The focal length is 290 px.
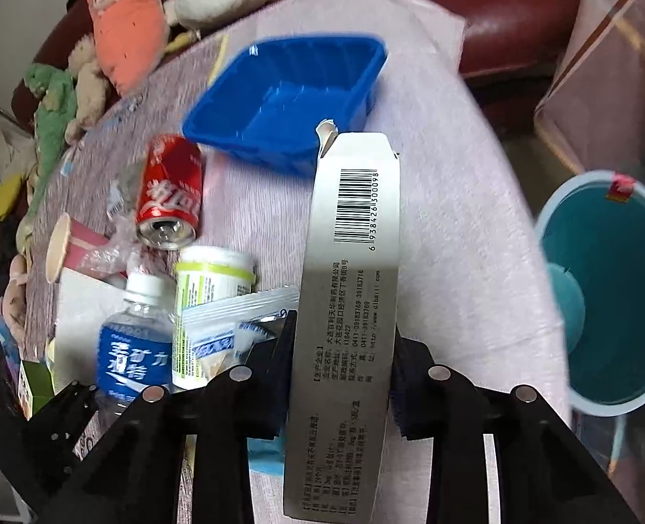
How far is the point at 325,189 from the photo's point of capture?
0.343ft

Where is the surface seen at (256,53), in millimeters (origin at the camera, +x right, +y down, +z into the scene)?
(-63, -186, 211)

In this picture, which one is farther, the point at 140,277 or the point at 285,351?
the point at 140,277

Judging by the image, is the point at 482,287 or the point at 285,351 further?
the point at 482,287

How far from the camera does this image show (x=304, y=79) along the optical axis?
0.231 meters

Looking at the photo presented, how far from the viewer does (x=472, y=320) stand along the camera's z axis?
14.7 cm

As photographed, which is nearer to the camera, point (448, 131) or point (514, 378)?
point (514, 378)

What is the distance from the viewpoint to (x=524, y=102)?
1.387ft

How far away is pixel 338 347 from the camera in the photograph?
9.1 centimetres

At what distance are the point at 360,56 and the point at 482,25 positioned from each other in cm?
33.8

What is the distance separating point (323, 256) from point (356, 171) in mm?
34

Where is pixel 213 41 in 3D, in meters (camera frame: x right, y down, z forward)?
(-0.187, -0.355, 0.355)

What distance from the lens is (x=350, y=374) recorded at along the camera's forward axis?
0.088 metres

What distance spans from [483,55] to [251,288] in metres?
0.476

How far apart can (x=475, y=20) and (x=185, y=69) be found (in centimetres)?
47.7

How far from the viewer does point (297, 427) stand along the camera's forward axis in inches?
3.36

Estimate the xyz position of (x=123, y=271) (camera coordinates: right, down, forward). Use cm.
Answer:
(-17.5, 1.1, 21.5)

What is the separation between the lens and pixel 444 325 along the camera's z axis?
152 millimetres

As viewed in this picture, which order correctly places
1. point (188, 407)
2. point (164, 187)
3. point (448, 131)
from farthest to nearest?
point (164, 187)
point (448, 131)
point (188, 407)

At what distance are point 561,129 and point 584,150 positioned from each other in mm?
42

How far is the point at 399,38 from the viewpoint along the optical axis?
0.728 feet

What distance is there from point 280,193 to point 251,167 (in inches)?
1.63

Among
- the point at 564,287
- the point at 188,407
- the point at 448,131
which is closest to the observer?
the point at 188,407
